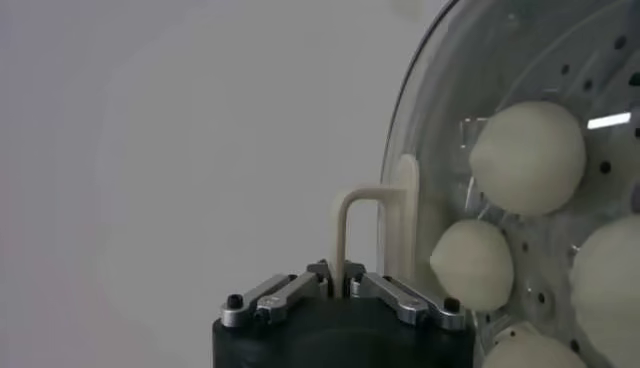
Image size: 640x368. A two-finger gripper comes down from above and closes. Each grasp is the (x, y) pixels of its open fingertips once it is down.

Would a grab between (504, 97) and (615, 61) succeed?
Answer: No

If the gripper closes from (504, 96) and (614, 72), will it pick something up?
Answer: No

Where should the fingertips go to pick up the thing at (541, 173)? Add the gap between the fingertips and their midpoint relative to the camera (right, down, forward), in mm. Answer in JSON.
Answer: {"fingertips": [[519, 99], [538, 223]], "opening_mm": 89, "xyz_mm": [141, -18, 223]}

